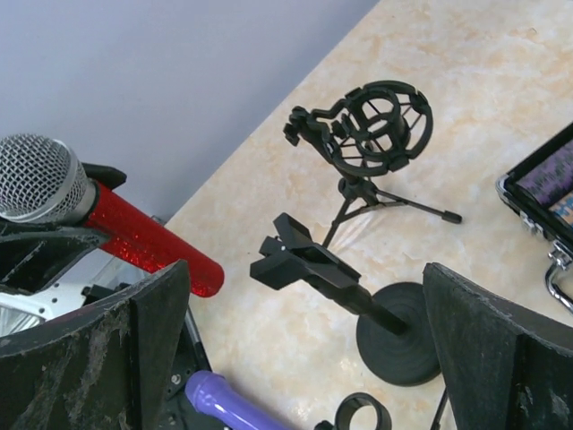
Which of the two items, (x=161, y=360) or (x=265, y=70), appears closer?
(x=161, y=360)

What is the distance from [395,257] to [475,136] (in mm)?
186

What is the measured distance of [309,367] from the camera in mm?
462

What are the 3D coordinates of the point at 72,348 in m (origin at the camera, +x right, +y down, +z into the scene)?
(-0.042, 0.026, 0.079)

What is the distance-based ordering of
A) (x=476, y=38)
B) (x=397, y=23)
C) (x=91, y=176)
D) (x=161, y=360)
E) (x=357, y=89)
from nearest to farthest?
(x=161, y=360)
(x=91, y=176)
(x=357, y=89)
(x=476, y=38)
(x=397, y=23)

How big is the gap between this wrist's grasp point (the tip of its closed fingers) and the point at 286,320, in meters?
0.386

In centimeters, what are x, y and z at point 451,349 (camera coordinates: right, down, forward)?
(5.1, 4.1, 11.4)

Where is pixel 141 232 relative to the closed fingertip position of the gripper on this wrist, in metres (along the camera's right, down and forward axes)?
(-0.113, -0.009, 0.141)

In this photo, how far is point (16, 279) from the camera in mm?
267

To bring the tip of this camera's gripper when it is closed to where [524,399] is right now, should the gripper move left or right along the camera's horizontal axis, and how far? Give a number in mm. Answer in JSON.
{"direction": "right", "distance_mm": 41}

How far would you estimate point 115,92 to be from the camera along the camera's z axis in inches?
27.80

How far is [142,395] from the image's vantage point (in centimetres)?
10.9

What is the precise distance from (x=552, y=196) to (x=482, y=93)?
0.210 m

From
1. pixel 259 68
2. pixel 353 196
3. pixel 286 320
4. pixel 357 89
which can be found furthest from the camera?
pixel 259 68

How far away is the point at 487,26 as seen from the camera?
550 millimetres

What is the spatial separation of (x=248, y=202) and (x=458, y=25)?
1.465ft

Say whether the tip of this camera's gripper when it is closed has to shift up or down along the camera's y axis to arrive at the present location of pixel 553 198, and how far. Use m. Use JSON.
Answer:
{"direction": "up", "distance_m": 0.037}

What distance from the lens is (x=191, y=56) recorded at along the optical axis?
72.4 centimetres

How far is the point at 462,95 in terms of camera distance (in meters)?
0.518

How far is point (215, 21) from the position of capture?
0.707 m

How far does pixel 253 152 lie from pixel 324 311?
0.376 meters

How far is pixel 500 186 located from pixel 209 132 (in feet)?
1.938

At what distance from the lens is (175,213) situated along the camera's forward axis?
32.13 inches

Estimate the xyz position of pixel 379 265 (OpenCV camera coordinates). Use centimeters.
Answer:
(11.5, 6.2, 47.1)

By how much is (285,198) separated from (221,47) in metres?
0.326

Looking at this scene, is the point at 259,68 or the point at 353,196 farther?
the point at 259,68

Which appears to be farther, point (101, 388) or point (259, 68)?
point (259, 68)
